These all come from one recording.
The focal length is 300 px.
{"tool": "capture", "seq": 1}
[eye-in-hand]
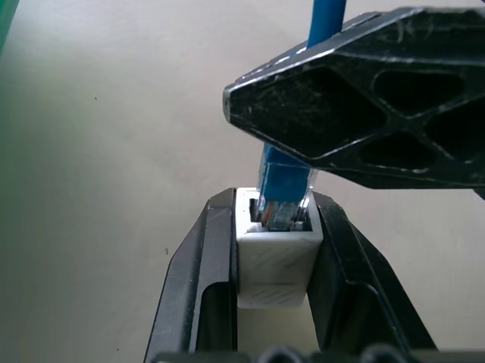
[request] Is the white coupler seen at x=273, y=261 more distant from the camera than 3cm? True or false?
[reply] True.
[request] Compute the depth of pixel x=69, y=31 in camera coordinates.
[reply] 13.4cm.
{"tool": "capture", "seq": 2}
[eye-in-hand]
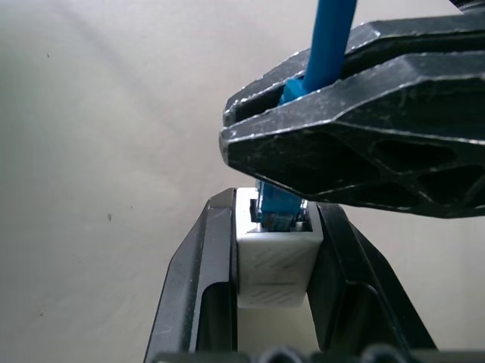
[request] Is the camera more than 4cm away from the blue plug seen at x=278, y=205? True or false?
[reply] True.
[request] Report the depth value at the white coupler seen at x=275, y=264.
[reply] 7.5cm.
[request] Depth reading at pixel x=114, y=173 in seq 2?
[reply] 10.2cm.
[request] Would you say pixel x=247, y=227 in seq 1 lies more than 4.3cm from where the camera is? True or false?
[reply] True.
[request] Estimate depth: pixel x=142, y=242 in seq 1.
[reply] 9.9cm.
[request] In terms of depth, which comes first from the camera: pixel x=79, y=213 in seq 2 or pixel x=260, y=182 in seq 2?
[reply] Pixel x=260, y=182 in seq 2.
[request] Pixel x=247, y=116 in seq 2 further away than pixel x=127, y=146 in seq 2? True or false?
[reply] False.
